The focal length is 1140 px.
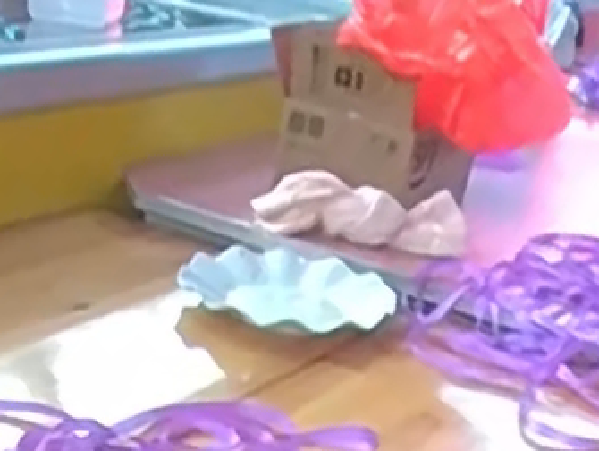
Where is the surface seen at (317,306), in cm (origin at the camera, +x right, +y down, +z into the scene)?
(1.6, 7.3, 102.2)

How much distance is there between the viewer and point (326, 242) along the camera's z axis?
113.0 cm

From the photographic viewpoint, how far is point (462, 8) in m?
1.197

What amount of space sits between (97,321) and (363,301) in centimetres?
24.7

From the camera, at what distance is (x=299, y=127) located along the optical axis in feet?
4.013

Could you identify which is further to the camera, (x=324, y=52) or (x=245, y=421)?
(x=324, y=52)

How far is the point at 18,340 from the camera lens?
84.4 cm

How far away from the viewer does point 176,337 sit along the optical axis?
95.0cm

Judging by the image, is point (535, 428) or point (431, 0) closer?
point (535, 428)

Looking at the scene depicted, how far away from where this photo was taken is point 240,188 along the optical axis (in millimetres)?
1240

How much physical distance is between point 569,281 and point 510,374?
6.87 inches

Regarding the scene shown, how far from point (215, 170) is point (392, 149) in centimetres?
19.6

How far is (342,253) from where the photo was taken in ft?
3.563

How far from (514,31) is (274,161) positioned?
11.16 inches

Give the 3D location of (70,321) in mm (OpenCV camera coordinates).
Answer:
(-182, 76, 893)

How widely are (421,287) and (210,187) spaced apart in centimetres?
30.0

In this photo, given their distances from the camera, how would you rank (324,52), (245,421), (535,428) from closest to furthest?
1. (245,421)
2. (535,428)
3. (324,52)

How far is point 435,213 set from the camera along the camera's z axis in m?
1.138

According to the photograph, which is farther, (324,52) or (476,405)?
(324,52)

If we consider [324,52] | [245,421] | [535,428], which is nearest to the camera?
[245,421]

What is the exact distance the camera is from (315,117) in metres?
1.217

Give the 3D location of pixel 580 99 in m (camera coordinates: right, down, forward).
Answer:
(0.496, -0.220, 2.130)

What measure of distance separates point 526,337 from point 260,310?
0.227 m
